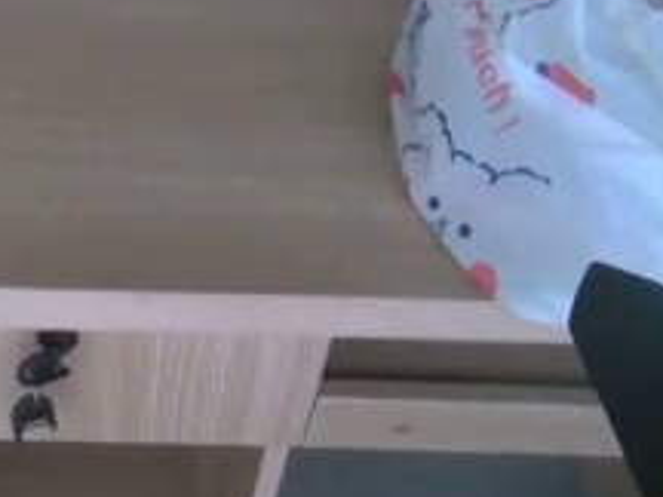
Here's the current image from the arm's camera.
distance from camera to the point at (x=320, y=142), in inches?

22.8 inches from the camera.

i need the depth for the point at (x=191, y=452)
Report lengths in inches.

The point at (x=191, y=452) sits about 40.3 inches away.

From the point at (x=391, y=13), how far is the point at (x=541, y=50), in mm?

Estimated: 220 millimeters.

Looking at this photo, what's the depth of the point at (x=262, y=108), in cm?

The camera is 59.0 centimeters from the point at (x=262, y=108).

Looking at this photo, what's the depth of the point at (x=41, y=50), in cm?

The camera is 59.2 centimeters from the point at (x=41, y=50).

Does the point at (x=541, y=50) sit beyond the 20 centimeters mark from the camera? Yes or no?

Yes.

